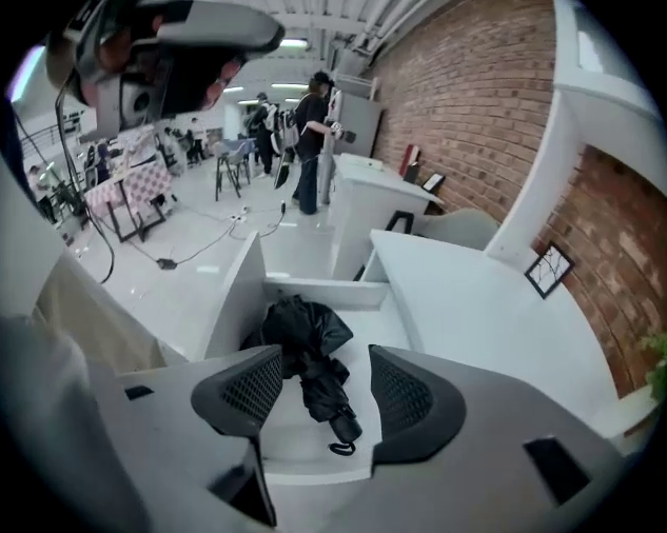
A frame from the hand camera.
Question: How long would a straight line from the open drawer at pixel 234,297 to the spot at 367,276 be? Not visible? Then just say "None".
Answer: Around 266 millimeters.

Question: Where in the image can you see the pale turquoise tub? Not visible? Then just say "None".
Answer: None

